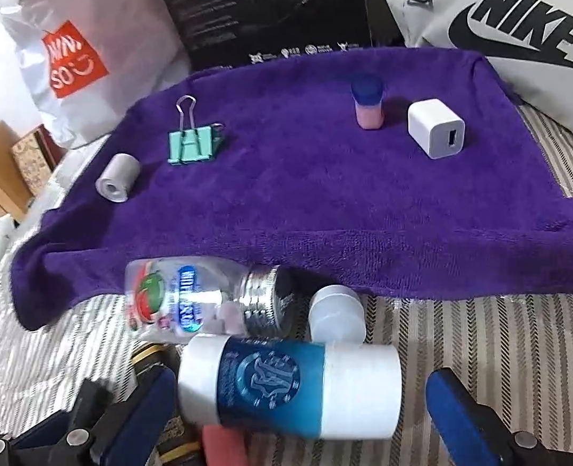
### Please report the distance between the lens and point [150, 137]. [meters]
0.292 m

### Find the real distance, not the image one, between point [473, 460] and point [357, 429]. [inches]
1.5 in

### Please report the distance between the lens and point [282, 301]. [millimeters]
124 mm

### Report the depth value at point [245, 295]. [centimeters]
12.3 cm

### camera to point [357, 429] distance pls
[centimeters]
8.7 cm

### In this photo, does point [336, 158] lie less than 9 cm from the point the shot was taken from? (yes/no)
no

